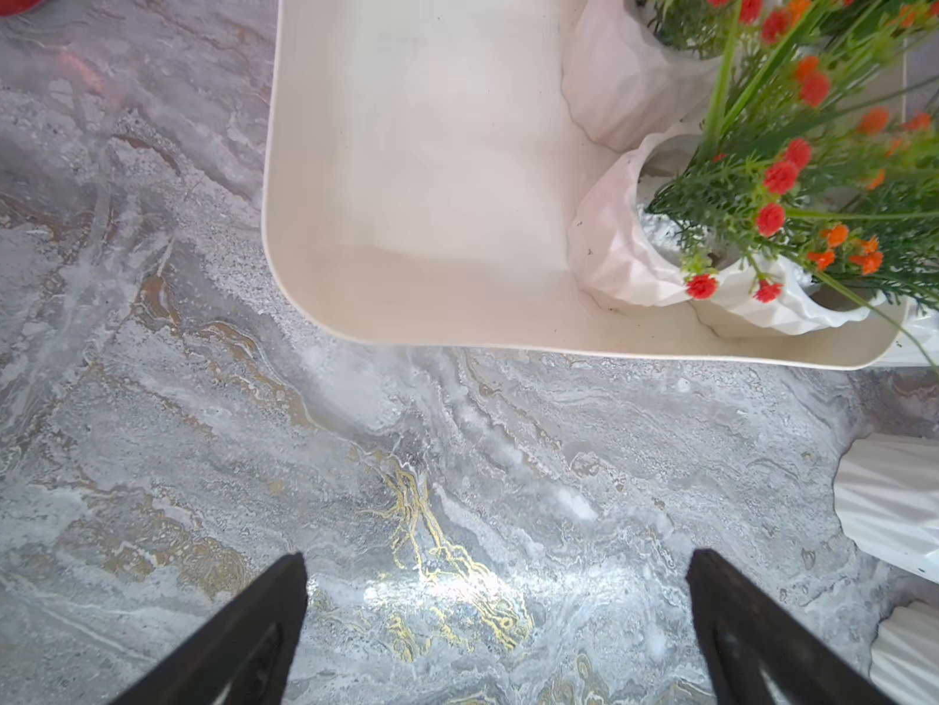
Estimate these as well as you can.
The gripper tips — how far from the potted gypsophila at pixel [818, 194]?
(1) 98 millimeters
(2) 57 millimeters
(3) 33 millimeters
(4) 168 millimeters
4

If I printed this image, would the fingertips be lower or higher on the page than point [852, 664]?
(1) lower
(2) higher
2

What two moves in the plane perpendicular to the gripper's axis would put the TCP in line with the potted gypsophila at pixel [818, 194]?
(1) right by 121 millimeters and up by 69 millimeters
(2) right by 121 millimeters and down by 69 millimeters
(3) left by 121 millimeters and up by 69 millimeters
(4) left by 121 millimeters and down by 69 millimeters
1

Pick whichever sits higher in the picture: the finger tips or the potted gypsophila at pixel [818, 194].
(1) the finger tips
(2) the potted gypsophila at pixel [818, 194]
2

